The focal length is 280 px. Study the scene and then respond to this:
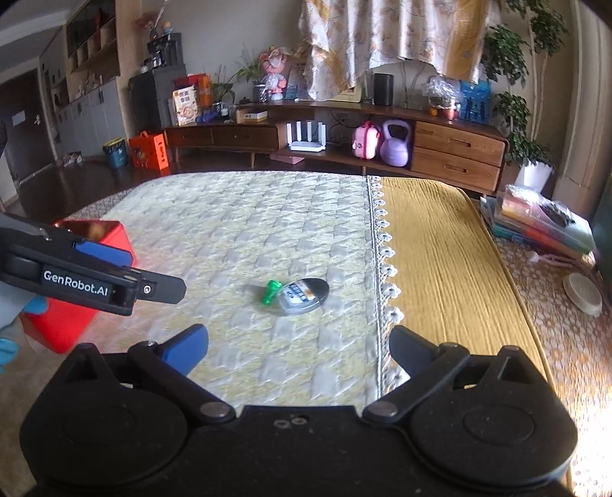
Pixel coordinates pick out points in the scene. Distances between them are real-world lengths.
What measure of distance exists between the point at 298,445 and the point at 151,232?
448 mm

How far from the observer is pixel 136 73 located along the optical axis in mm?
2078

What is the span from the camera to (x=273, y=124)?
1679mm

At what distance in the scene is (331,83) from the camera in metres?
1.548

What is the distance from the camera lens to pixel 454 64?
113.9 cm

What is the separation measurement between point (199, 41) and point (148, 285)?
2.624m

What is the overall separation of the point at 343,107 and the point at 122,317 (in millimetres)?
1611

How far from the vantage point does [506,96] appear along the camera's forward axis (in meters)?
1.066

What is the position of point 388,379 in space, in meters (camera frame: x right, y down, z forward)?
(0.072, 0.097, 0.212)

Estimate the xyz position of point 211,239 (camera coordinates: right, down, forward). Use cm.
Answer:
(-12.6, -3.1, 38.8)

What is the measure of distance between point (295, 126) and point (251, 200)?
59.30 inches

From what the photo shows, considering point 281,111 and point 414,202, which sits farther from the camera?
point 281,111

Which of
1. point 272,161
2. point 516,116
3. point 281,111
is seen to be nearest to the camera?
point 516,116

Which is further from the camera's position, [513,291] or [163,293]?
[513,291]

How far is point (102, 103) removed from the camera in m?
2.252

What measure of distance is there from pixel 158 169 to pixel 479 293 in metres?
2.501

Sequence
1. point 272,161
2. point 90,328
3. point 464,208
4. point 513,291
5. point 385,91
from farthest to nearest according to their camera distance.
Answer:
point 272,161 > point 385,91 > point 464,208 > point 513,291 > point 90,328

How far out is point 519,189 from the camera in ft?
1.287

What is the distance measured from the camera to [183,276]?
32.6 cm

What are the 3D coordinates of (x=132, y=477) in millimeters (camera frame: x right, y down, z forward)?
(-29, 38, 32)

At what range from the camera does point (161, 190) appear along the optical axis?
1.720 feet

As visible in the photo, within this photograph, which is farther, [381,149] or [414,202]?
[381,149]

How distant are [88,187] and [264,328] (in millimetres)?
2825
